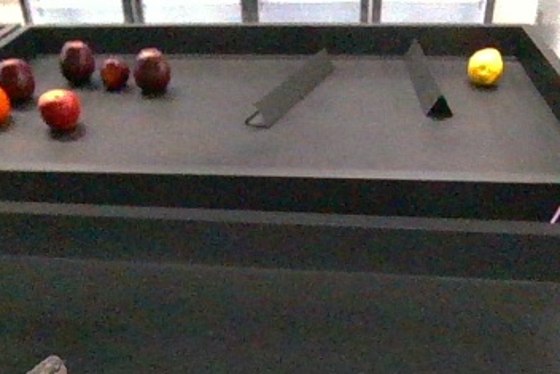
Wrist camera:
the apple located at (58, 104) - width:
7.1 centimetres
